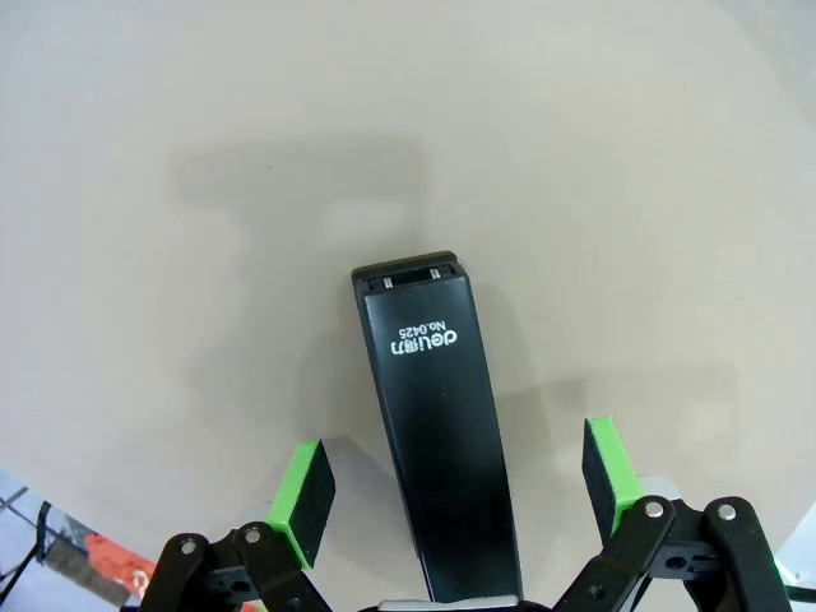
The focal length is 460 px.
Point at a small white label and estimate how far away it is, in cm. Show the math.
Location: (417, 338)
Endpoints: (390, 345), (453, 330)
Apparent span = √((453 - 390)² + (345 - 330)²) = 65 px
Physical span ≈ 1.6 cm
Depth = focal length × physical span / apparent span = 460 × 1.6 / 65 = 11.3 cm
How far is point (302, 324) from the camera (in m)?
0.147
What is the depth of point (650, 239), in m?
0.153
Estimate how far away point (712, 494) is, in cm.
19.7
